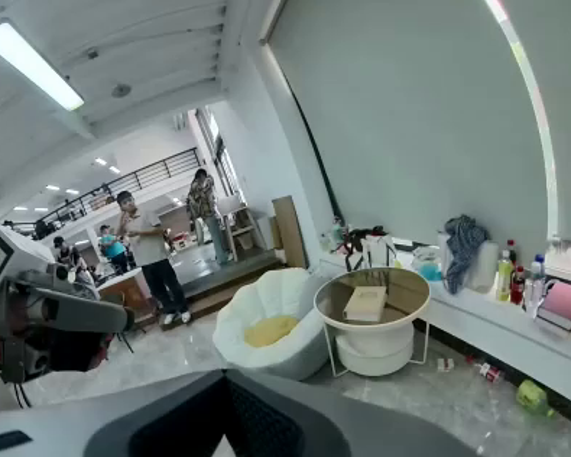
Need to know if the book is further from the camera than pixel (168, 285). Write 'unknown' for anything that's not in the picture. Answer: no
